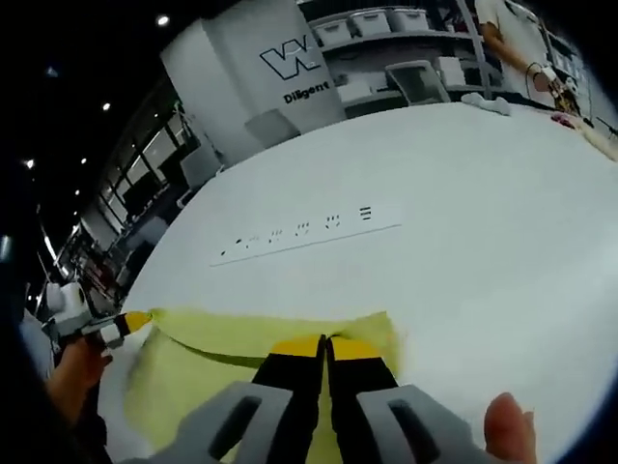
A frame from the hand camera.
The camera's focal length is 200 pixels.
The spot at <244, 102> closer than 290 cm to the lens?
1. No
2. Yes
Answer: 2.
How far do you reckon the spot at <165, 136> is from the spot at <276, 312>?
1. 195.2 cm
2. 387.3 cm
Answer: 2.
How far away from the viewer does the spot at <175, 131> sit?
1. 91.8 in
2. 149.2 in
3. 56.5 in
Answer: 1.
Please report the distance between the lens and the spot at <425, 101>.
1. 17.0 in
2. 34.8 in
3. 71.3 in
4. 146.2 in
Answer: 2.
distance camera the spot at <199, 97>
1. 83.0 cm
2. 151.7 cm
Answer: 2.
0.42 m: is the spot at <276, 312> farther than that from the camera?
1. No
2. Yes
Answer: 1.
